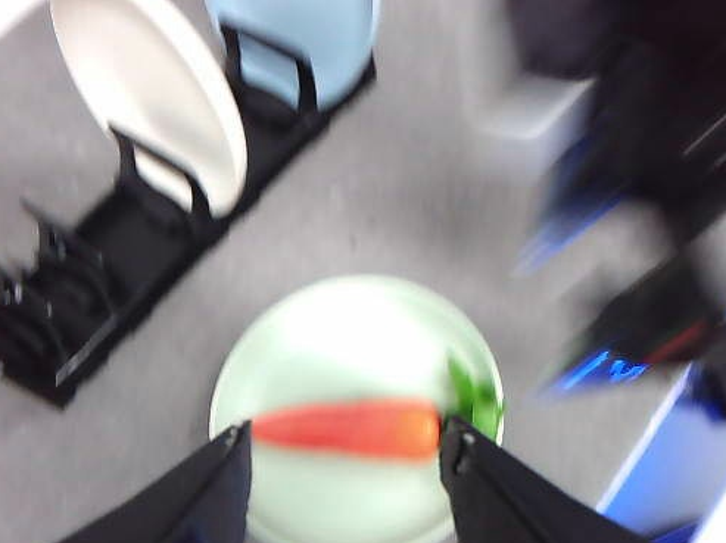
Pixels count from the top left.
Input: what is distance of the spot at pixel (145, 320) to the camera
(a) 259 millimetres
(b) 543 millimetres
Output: b
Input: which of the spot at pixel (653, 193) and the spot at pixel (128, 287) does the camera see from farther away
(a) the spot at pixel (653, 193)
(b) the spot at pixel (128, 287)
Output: b
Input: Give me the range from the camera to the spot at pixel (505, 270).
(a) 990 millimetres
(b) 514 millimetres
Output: b
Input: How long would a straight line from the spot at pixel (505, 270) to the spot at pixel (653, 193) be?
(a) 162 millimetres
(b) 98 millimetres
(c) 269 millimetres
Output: c
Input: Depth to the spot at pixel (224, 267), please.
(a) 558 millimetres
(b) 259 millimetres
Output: a
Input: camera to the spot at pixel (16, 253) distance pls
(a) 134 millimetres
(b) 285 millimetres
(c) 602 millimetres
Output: c
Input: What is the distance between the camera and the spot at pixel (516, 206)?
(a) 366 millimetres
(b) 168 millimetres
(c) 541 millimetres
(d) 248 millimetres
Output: c
